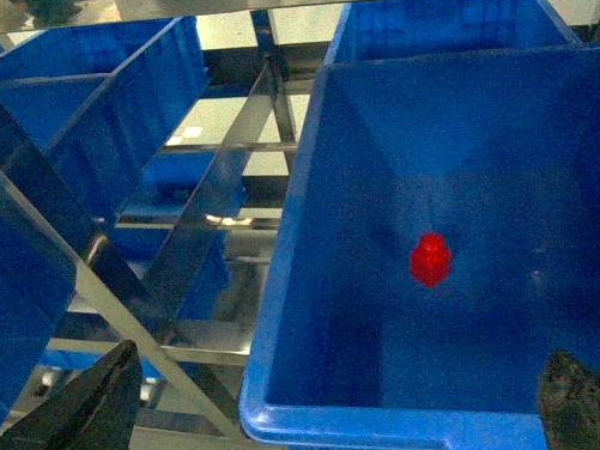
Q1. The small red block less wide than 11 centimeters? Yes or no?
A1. yes

